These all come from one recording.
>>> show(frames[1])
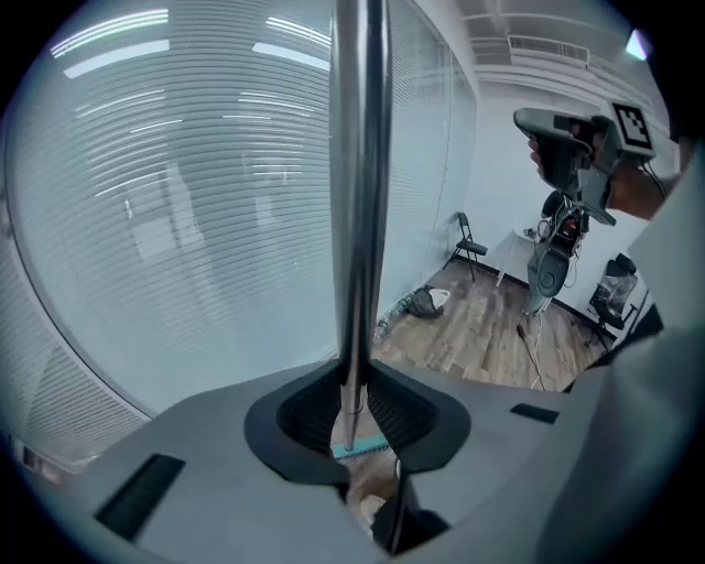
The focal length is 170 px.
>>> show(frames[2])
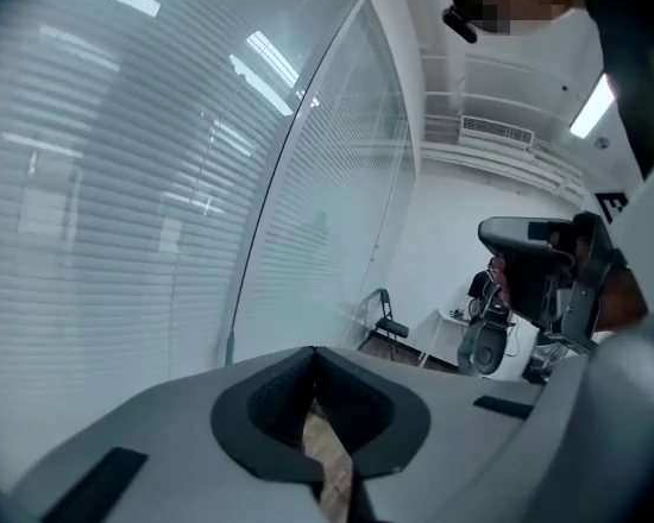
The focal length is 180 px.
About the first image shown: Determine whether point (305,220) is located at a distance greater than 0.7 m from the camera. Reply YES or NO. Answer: NO
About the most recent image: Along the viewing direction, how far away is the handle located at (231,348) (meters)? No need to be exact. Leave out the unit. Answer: 0.44
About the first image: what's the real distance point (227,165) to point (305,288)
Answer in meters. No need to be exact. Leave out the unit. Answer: 0.49
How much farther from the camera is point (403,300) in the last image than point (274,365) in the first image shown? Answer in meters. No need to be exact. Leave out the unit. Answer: 1.67
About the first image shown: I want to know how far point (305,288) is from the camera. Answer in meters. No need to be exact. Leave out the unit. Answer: 0.66
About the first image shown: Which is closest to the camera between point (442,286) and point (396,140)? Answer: point (396,140)
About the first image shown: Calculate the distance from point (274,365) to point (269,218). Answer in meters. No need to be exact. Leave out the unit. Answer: 0.65
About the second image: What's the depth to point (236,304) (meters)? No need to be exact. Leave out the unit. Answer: 0.44
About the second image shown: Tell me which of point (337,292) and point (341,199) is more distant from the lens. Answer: point (337,292)
